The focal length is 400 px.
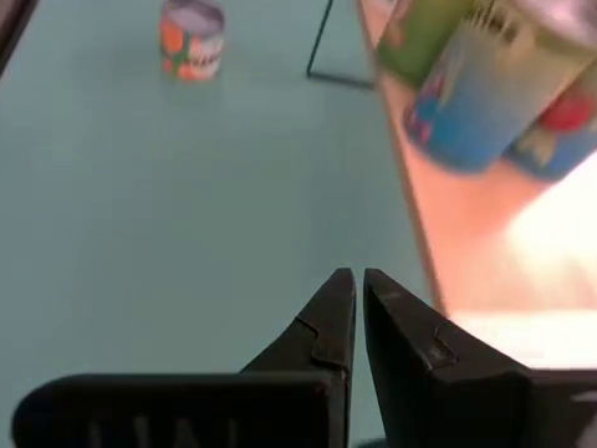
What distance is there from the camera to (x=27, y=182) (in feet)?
1.075

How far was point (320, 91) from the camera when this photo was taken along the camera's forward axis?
0.478 m

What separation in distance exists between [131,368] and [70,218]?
0.415ft

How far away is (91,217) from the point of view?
0.326 metres

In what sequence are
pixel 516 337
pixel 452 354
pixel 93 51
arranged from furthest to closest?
pixel 93 51 → pixel 516 337 → pixel 452 354

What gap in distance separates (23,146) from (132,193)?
94mm

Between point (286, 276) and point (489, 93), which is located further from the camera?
point (286, 276)

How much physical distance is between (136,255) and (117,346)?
69mm

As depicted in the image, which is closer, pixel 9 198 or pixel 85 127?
pixel 9 198

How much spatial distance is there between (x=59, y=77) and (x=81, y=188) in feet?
0.424

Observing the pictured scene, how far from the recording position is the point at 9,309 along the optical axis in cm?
27.9

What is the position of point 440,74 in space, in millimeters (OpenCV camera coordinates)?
(78, -82, 215)

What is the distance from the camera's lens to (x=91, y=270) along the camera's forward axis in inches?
11.99

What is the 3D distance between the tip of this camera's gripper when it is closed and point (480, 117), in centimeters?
14.5

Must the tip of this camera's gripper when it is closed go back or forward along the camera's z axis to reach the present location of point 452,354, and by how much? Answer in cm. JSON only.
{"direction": "back", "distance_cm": 4.7}

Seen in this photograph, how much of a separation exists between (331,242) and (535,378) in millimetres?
335

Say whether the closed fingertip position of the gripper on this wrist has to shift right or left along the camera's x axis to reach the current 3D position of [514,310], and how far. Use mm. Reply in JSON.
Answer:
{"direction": "right", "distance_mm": 93}

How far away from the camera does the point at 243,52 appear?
47.8 centimetres

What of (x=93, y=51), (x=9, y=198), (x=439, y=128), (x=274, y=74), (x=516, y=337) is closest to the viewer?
(x=516, y=337)

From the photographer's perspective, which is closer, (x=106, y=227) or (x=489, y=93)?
(x=489, y=93)

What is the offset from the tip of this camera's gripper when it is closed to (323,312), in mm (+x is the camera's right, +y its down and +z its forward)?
(-14, -1, -30)

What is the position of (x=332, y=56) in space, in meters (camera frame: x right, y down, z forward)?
(0.045, -0.216, 0.520)

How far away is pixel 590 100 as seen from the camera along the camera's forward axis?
0.208 metres

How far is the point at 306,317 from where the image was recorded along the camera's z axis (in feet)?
0.251

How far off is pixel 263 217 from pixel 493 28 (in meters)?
0.238

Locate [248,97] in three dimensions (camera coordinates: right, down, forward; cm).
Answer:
(-5.3, -13.6, 44.0)

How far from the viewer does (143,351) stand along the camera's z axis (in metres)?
0.285
